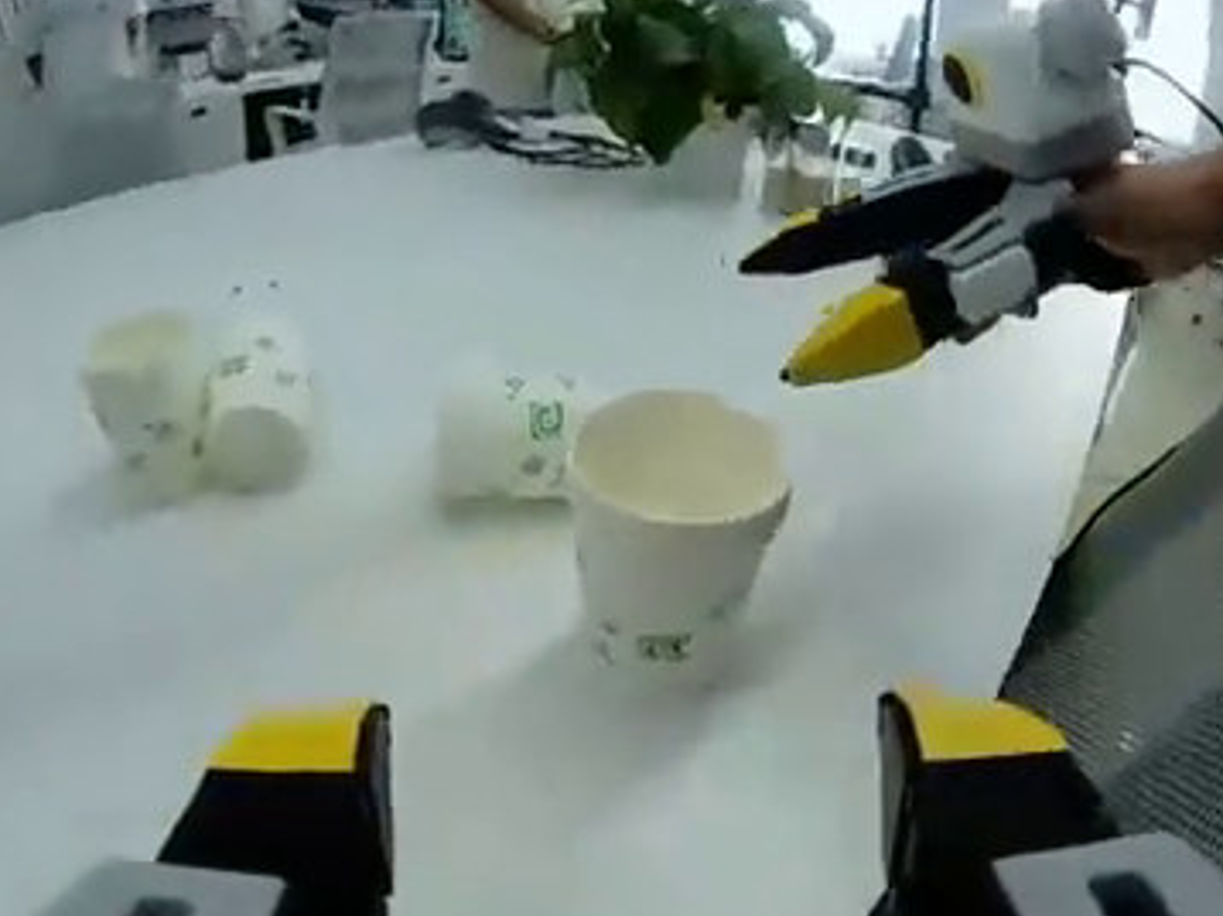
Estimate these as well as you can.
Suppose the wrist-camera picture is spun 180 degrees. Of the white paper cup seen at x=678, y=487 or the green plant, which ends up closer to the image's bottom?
the green plant
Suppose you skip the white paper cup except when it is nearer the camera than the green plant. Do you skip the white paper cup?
no
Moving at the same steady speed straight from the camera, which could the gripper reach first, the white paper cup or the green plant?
the white paper cup
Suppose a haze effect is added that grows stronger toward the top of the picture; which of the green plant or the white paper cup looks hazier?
the green plant
